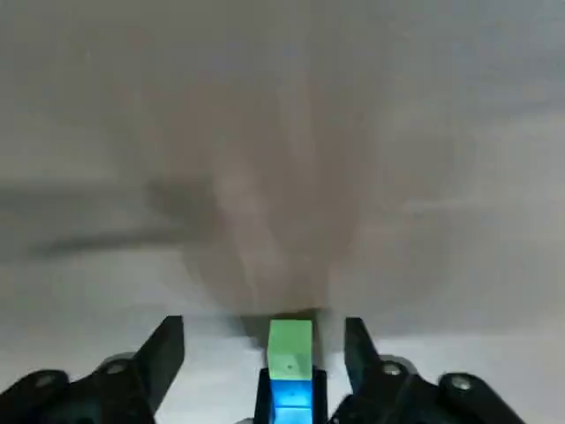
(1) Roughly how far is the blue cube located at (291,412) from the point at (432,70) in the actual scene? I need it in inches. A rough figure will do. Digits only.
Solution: 6
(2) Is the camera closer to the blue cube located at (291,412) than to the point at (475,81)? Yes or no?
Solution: No
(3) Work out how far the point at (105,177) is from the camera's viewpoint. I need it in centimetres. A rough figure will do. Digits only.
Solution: 14
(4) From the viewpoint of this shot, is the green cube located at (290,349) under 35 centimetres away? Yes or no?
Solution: Yes
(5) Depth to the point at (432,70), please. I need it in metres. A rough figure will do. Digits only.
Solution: 0.11
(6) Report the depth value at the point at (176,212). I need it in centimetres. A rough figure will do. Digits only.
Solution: 14
